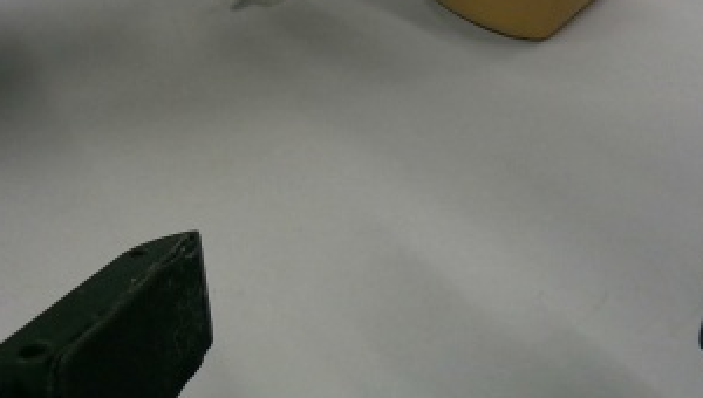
Depth to pixel (233, 97), please. Give it in inches. Round it.
=> Roughly 8 inches from the viewpoint.
please estimate depth for pixel (451, 364)
Give it in inches. Round it.
=> Maybe 5 inches.
How far does the camera sit from pixel (631, 218)? Give it in inches. Round it.
=> It's about 6 inches away.
Need to know the nearer one: pixel (137, 389) or pixel (62, 17).
=> That's pixel (137, 389).
Depth estimate for pixel (209, 385), please. Give it in inches. Round it.
=> The depth is 6 inches.
